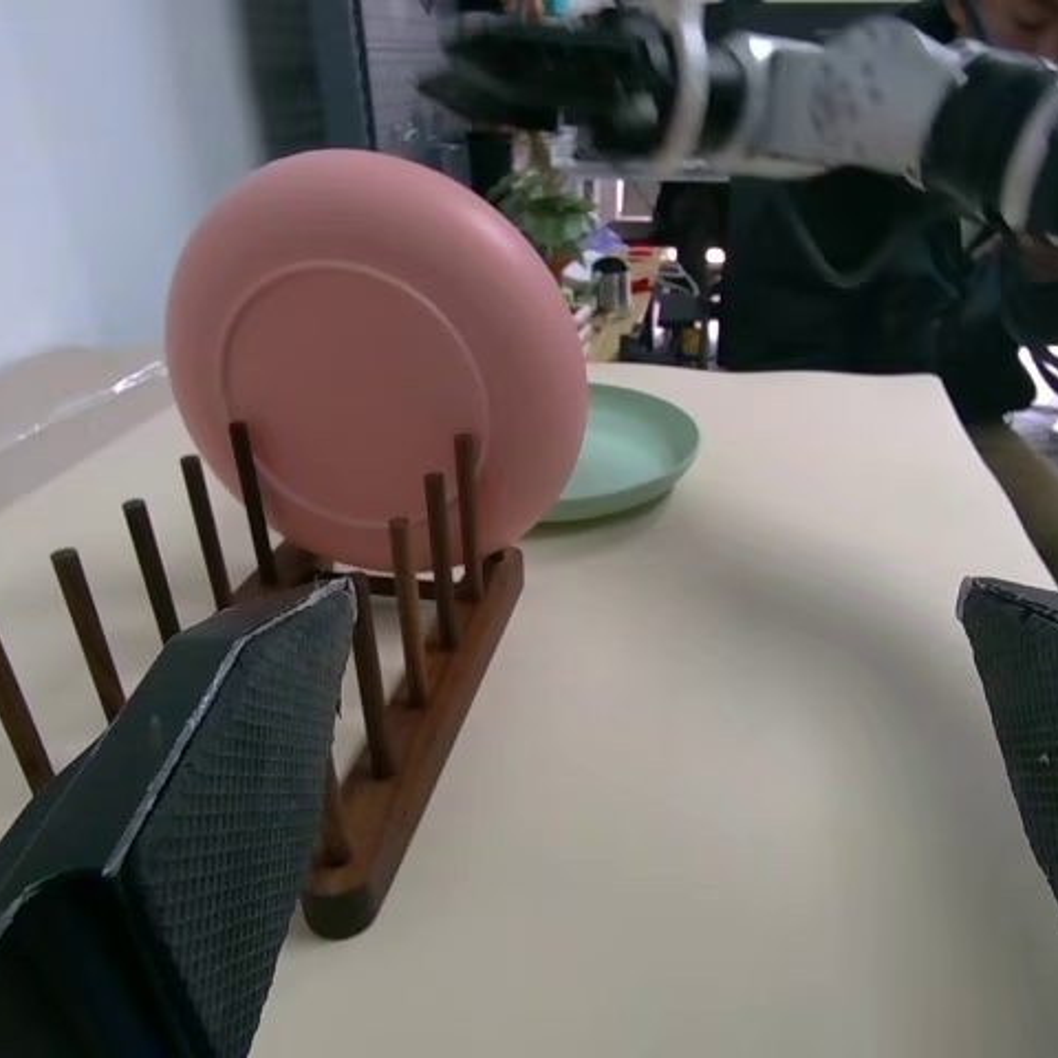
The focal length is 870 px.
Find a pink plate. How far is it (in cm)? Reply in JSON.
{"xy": [360, 309], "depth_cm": 32.5}
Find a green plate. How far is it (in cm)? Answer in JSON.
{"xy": [638, 450], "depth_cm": 56.7}
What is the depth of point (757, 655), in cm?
36.8
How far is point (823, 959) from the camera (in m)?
0.242
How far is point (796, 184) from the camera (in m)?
0.399
